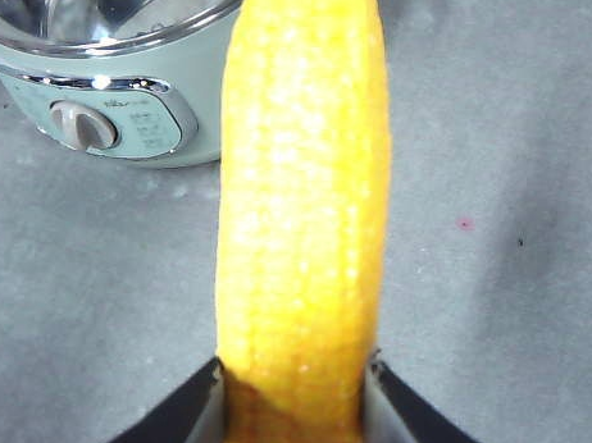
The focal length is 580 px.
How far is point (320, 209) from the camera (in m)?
0.111
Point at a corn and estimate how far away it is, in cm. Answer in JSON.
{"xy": [303, 229], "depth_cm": 11.2}
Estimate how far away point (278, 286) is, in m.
0.114
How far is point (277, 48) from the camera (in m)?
0.109
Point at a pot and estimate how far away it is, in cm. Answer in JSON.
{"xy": [100, 71], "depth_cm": 31.1}
